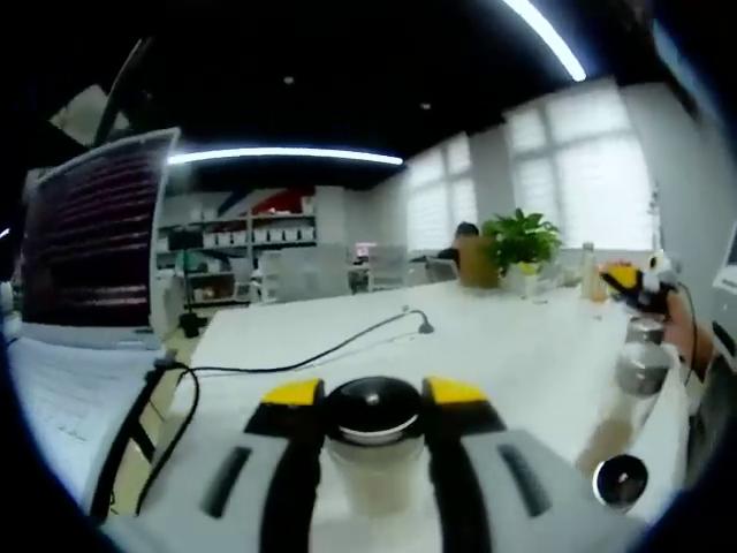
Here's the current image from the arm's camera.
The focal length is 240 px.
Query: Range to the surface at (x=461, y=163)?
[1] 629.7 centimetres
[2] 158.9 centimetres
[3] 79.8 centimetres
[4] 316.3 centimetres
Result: 4
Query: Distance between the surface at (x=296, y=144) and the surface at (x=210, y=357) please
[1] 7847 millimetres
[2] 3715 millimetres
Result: 2
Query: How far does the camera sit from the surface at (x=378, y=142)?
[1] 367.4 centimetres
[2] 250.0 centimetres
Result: 1
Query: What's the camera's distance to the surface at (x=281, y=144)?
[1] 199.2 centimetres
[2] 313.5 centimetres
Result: 2
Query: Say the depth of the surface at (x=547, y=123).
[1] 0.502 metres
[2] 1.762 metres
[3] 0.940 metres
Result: 2
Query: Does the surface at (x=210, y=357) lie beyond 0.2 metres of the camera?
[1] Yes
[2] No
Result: 1
